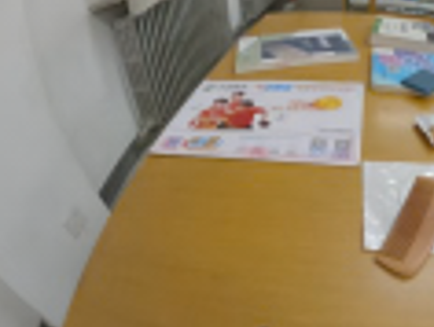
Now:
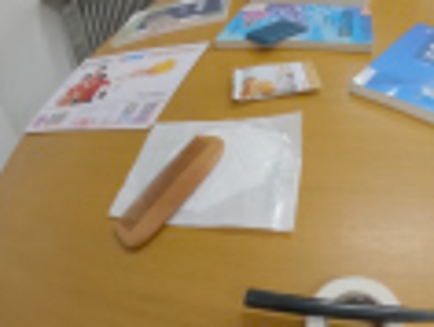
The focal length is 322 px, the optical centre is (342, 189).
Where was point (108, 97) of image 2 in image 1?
[275, 127]
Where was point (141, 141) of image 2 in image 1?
[358, 178]
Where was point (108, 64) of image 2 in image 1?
[244, 90]
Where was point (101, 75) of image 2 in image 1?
[243, 101]
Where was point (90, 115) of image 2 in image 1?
[263, 145]
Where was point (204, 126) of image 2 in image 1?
[417, 168]
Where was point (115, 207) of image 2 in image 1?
[368, 241]
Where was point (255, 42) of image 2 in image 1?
[411, 89]
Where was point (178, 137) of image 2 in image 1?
[397, 177]
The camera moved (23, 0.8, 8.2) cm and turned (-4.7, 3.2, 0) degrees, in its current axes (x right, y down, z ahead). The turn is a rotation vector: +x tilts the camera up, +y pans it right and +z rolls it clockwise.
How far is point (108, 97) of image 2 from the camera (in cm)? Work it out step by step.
Same point in image 1: (275, 127)
Lens distortion: too large to triangulate
Depth by eye ~ 37.5 cm
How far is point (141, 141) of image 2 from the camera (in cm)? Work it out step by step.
Same point in image 1: (358, 178)
Lens distortion: too large to triangulate
Depth by eye ~ 31.7 cm
